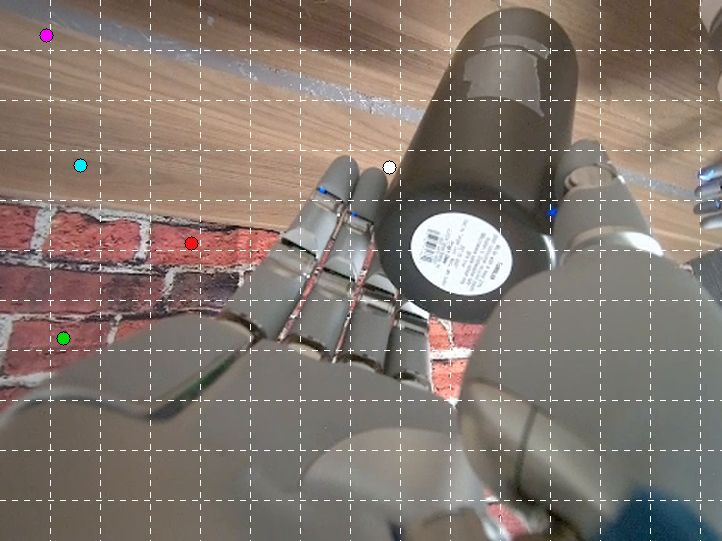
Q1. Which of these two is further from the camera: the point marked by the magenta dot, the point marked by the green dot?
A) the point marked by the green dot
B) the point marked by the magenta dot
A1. A

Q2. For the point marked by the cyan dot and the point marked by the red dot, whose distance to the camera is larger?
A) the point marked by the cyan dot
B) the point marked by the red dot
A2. B

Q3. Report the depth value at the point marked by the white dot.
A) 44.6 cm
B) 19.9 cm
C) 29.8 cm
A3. A

